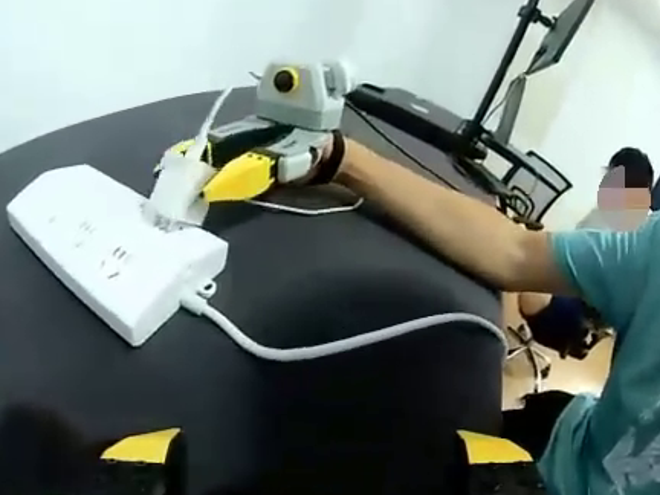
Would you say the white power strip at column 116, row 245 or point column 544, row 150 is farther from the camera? Point column 544, row 150 is the more distant one.
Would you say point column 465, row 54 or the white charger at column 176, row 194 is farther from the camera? Point column 465, row 54 is the more distant one.
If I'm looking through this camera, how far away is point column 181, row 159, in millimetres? 198 millimetres or so.
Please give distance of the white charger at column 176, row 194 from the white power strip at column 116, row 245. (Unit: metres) Around 0.05 metres.
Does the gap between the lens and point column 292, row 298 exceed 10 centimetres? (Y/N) Y.
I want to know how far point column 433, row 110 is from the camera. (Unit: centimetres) Point column 433, row 110 sits about 175 centimetres away.
